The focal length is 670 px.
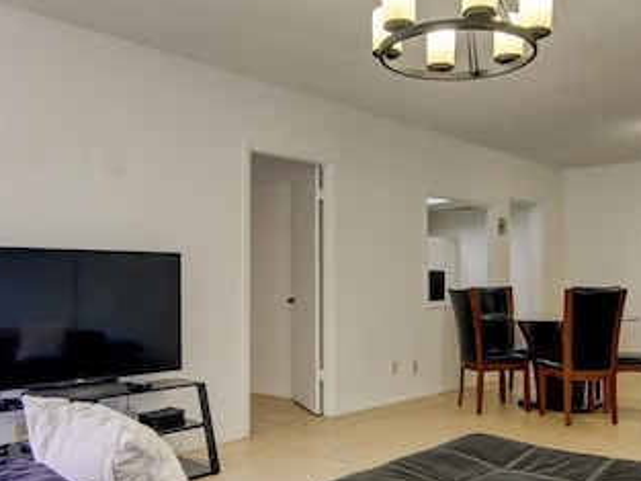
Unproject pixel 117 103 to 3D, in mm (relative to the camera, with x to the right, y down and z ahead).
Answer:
(-1131, -770, 3876)

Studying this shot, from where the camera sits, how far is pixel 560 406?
520 centimetres

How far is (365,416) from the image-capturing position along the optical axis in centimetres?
507

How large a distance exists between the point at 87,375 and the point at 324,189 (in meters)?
2.31

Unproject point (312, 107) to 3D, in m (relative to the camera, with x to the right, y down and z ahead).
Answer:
(-0.05, -0.97, 4.94)

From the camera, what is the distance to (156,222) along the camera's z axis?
4016 millimetres

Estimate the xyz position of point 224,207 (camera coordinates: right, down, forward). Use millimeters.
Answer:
(-607, -207, 4341)

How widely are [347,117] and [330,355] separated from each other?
6.06 ft

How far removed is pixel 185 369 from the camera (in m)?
4.13

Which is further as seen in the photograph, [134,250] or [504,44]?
[134,250]

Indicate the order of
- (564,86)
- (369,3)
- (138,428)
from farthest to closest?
(564,86) > (369,3) > (138,428)

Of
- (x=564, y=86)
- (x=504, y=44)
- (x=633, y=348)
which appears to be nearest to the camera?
(x=504, y=44)

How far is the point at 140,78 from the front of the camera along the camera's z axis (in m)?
3.98

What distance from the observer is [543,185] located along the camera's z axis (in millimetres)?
7644

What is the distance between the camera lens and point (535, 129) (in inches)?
233

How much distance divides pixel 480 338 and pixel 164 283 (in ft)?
9.00

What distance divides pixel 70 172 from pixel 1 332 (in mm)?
942

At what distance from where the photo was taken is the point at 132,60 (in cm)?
394

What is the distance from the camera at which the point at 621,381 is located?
21.1 ft

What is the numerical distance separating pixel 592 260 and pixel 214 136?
17.5 ft

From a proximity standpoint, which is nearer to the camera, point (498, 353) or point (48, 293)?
point (48, 293)

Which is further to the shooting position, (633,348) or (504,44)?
(633,348)

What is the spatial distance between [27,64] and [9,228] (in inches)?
33.2
